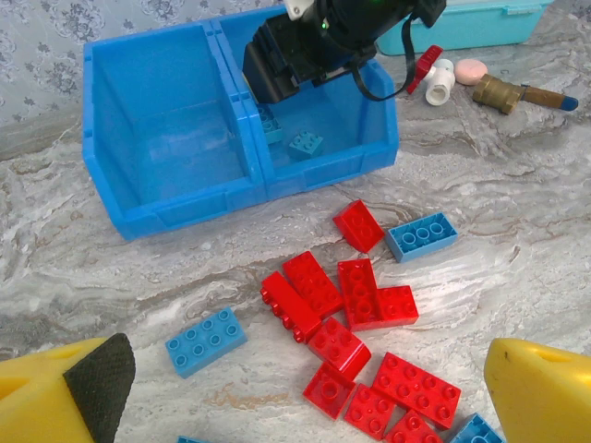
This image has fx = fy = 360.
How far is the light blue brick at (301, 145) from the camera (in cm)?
45.0
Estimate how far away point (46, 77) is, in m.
0.516
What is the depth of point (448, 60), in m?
0.523
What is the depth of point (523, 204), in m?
0.410
